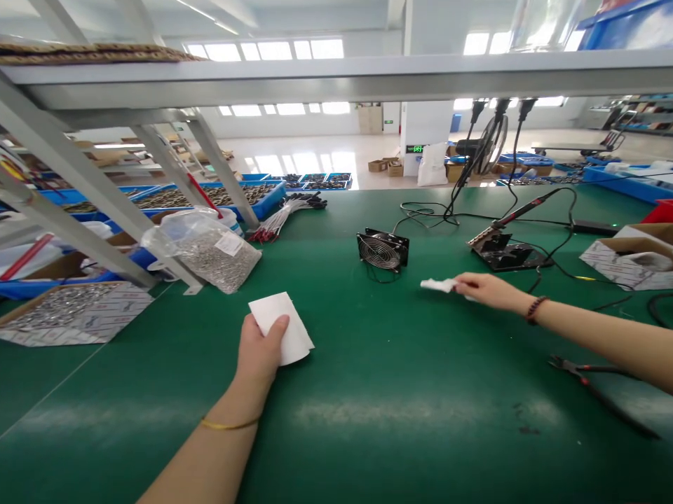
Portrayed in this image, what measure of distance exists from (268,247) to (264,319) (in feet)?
1.252

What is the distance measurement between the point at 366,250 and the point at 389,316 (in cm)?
20.7

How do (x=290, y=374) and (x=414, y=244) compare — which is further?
(x=414, y=244)

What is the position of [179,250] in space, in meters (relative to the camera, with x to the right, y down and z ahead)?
(-0.297, -0.004, 0.499)

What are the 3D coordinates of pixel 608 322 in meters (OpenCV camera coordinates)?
(0.338, 0.119, 0.228)

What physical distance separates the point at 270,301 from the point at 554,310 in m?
0.420

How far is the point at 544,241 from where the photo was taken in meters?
0.549

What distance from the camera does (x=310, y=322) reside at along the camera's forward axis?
1.486 ft

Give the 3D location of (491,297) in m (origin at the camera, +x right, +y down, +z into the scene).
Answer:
(0.249, 0.098, 0.326)

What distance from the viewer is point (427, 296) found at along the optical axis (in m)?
0.460

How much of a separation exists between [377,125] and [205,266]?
356.81 inches

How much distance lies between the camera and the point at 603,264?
422 millimetres

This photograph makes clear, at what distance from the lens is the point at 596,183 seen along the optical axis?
32.14 inches

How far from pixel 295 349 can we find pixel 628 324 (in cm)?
44.7

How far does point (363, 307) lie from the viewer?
1.519 feet

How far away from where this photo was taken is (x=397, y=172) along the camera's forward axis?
136.52 inches

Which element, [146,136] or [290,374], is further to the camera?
[146,136]

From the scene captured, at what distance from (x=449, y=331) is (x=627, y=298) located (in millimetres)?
367

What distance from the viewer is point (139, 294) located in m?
0.559

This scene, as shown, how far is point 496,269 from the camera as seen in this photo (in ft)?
1.538
